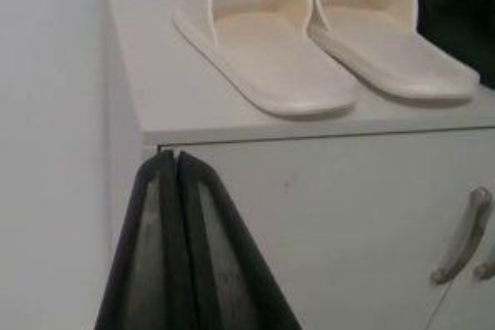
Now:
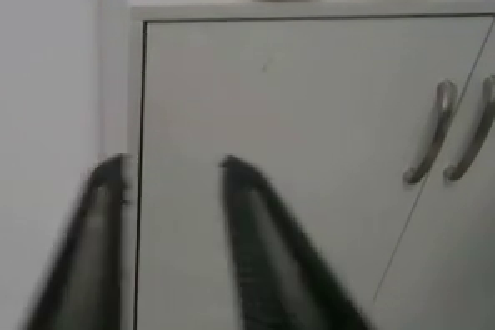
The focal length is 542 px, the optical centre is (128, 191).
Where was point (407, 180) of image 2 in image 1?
[435, 281]
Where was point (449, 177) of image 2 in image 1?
[480, 276]
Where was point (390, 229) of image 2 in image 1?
[414, 325]
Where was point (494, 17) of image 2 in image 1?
out of view
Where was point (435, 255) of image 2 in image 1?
out of view
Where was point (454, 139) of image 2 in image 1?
[485, 241]
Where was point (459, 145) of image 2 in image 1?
[491, 248]
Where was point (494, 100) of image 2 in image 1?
out of view
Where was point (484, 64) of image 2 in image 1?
out of view
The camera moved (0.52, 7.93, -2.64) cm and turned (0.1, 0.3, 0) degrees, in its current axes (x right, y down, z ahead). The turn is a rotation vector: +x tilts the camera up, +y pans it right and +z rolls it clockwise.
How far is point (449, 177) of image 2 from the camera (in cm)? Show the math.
Match in image 1: (480, 276)
Lens distortion: too large to triangulate
Depth by eye ≈ 43.7 cm
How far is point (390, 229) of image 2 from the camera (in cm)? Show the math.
Match in image 1: (414, 325)
Lens distortion: small
Without the rotation = (414, 325) rotated by (-0.1, -0.3, 0) degrees = (411, 326)
Disparity in y = 326 - 229 = 97 px
Pixels from centre = 326 - 191 = 135 px
Depth = (focal length * move down - pixels from centre * move ahead) / disparity = (542 * 7.93 - 135 * (-2.64)) / 97 = (4298.06 - (-356.4)) / 97 = 4654.46 / 97 = 48.0 cm
